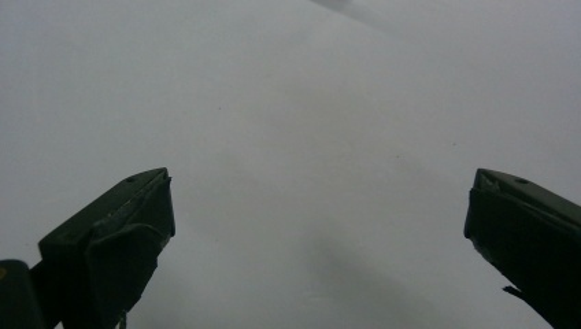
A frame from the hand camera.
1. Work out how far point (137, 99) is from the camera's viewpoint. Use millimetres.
Around 202 millimetres.
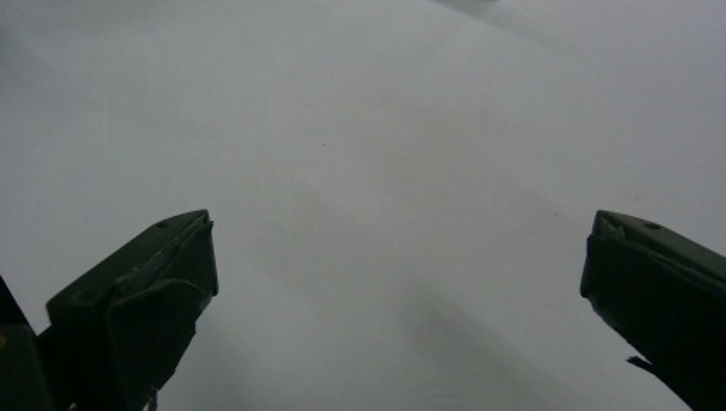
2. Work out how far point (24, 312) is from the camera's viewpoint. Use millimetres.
Around 168 millimetres.
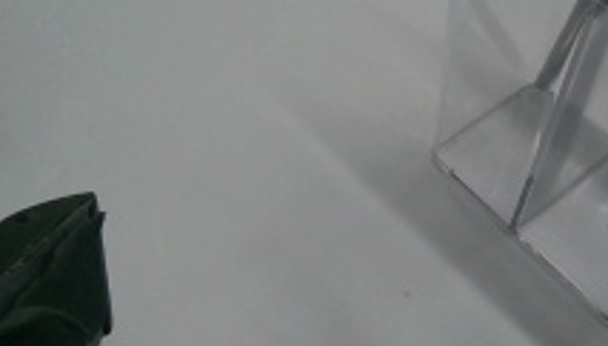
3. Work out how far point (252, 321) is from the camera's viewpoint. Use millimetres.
Around 199 millimetres.
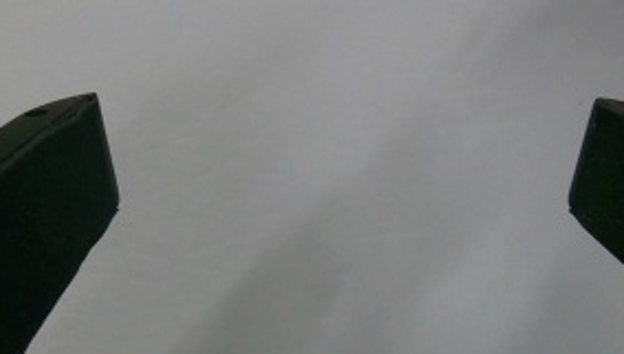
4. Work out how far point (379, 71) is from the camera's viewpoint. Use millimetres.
Around 186 millimetres.
